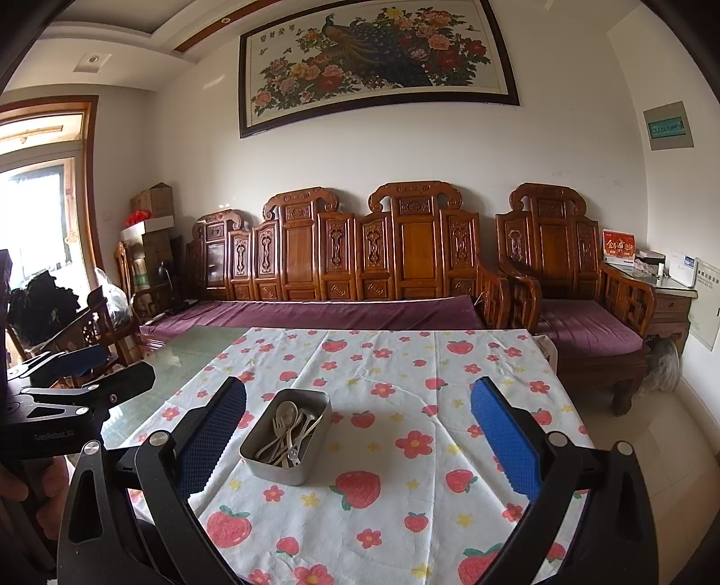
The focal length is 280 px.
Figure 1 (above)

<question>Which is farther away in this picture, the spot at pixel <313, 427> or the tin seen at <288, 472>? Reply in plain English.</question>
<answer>The spot at pixel <313, 427> is further.</answer>
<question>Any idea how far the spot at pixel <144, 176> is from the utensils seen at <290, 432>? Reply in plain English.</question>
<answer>2.82 m or so.</answer>
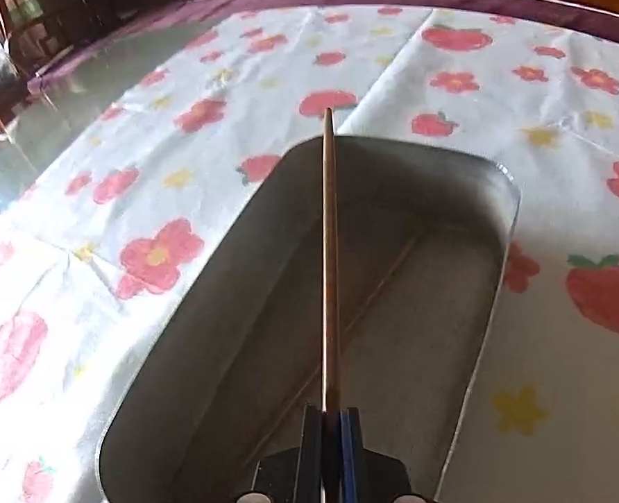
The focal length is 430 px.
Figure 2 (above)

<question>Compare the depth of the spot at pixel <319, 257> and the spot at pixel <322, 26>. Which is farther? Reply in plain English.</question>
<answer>The spot at pixel <322, 26>, by depth.</answer>
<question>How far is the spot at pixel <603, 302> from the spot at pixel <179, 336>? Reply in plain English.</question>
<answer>It's about 0.21 m.</answer>
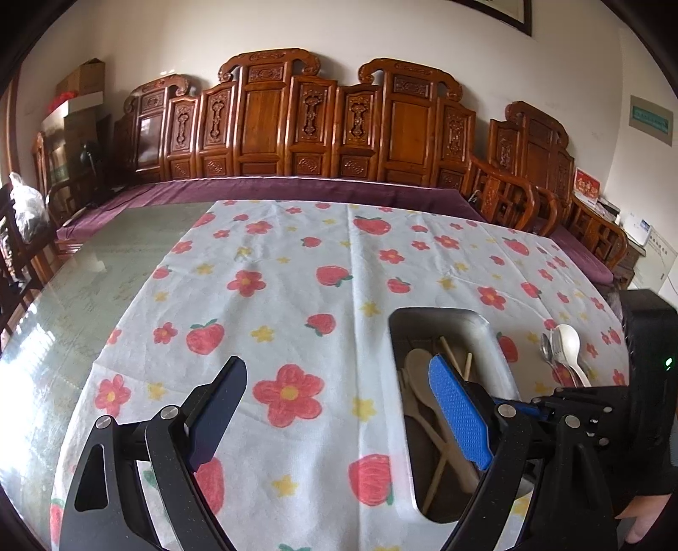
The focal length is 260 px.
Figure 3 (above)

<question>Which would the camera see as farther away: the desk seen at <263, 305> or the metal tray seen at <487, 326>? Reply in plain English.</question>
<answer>Probably the desk.</answer>
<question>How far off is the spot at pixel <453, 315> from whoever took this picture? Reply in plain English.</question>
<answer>The depth is 0.27 m.</answer>
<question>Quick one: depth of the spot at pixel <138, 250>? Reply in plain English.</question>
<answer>The spot at pixel <138, 250> sits about 0.41 m away.</answer>
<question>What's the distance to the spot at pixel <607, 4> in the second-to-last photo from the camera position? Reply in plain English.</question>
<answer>0.76 m from the camera.</answer>
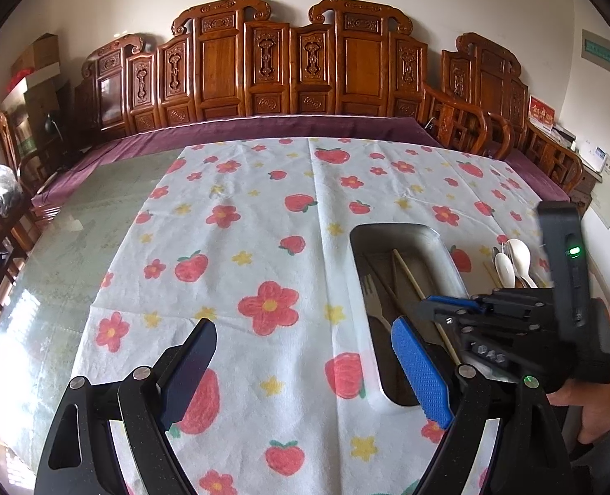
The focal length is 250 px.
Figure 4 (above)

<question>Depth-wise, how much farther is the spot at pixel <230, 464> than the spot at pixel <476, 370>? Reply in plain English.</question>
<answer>0.09 m behind.</answer>
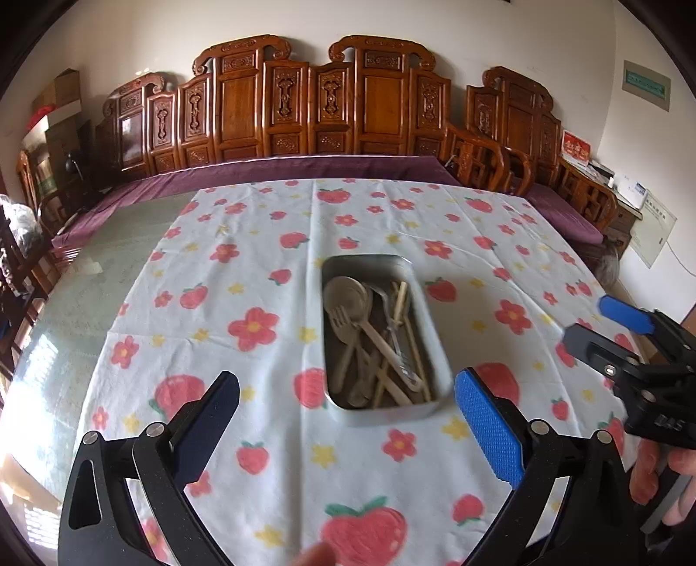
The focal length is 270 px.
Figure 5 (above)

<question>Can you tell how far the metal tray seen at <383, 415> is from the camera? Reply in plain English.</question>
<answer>The depth is 0.22 m.</answer>
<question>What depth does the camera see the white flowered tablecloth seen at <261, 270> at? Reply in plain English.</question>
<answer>Looks like 0.41 m.</answer>
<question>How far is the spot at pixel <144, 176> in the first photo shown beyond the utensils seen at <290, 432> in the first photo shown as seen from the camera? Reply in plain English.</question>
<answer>Something like 1.39 m.</answer>
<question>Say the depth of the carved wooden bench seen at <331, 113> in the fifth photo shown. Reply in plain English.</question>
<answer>1.11 m from the camera.</answer>
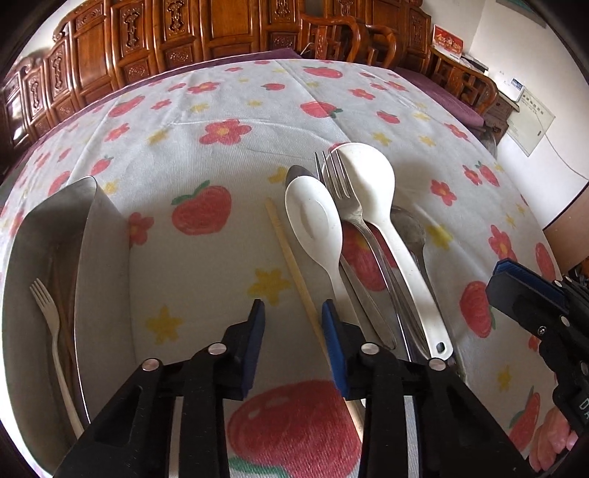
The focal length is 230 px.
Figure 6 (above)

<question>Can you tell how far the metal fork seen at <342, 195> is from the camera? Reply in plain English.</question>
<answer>Estimated at 0.17 m.</answer>
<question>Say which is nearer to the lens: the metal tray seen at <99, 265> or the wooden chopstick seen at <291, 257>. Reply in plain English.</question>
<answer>That's the metal tray.</answer>
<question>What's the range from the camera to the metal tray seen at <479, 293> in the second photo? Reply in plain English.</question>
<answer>Close to 0.21 m.</answer>
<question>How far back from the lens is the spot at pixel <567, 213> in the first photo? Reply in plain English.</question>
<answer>Depth: 1.20 m.</answer>
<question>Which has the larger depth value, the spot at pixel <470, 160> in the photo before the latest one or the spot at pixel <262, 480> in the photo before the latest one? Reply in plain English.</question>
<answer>Probably the spot at pixel <470, 160> in the photo before the latest one.</answer>
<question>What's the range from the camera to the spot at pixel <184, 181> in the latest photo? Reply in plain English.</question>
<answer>The spot at pixel <184, 181> in the latest photo sits about 0.17 m away.</answer>
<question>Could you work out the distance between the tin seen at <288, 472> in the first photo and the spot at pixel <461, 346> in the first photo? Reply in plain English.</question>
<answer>Straight line: 0.61 m.</answer>
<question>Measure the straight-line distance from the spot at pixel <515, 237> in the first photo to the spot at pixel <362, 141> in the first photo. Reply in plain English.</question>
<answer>About 1.03 m, straight-line.</answer>
